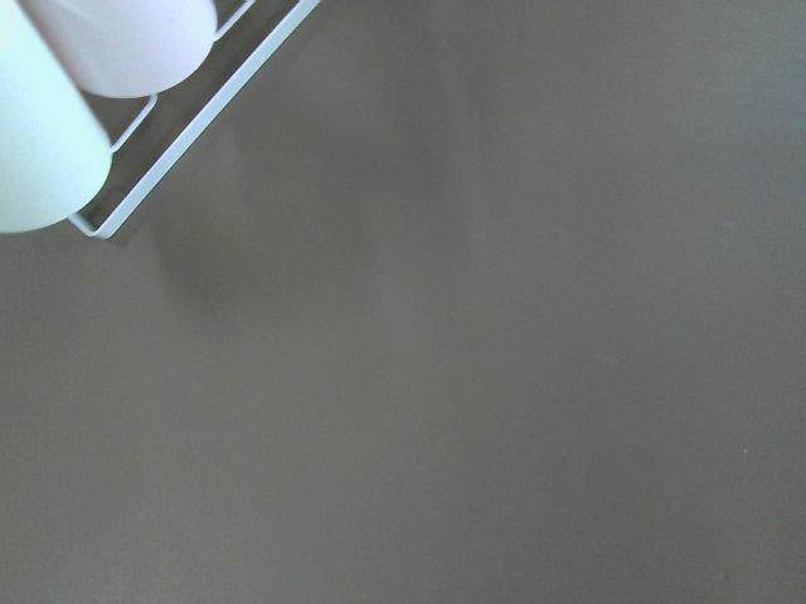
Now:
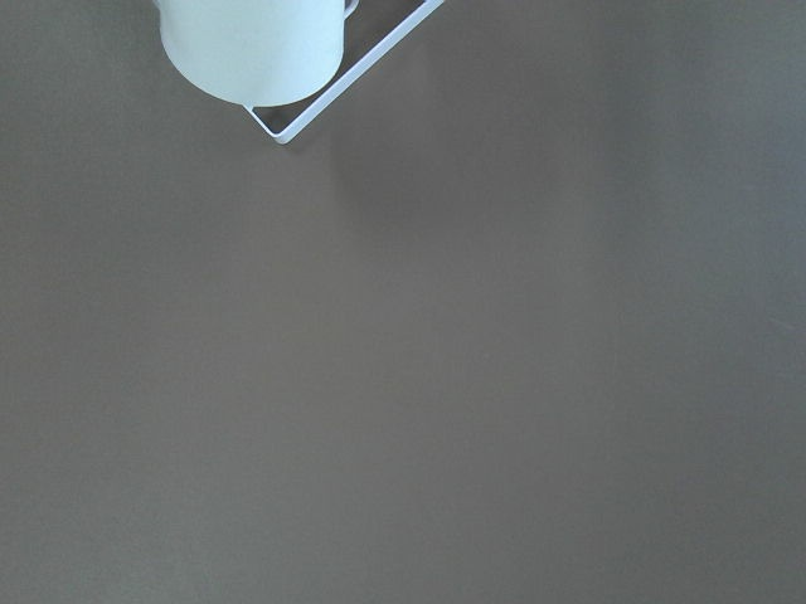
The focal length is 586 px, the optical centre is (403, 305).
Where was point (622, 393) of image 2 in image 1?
[409, 540]
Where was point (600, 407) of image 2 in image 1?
[389, 558]
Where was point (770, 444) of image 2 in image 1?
[569, 568]
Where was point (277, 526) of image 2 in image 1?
out of view
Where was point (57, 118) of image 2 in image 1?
out of view
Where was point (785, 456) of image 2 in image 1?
[587, 577]
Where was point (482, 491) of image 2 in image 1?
out of view
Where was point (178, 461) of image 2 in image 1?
out of view
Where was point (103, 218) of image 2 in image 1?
out of view
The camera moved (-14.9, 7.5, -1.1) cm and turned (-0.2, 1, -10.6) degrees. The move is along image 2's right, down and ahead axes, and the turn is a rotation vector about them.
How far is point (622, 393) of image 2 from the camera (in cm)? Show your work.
Same point in image 1: (409, 540)
Lens distortion: small
With the camera's turn undone = (409, 540) rotated by (0.2, -1, 10.6) degrees = (356, 534)
Shift in x = 356 - 622 = -266 px
Pixels from centre = 356 - 403 = -47 px
Depth = (focal length * move right - pixels from centre * move ahead) / shift = (586 * (-14.9) - (-47) * (-1.1)) / (-266) = (-8731.4 - 51.7) / (-266) = -8783.1 / (-266) = 33.0 cm
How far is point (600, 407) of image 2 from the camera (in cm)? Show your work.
Same point in image 1: (389, 558)
Lens distortion: small
With the camera's turn undone = (389, 558) rotated by (0.2, -1, 10.6) degrees = (333, 548)
Shift in x = 333 - 600 = -267 px
Pixels from centre = 333 - 403 = -70 px
Depth = (focal length * move right - pixels from centre * move ahead) / shift = (586 * (-14.9) - (-70) * (-1.1)) / (-267) = (-8731.4 - 77) / (-267) = -8808.4 / (-267) = 33.0 cm
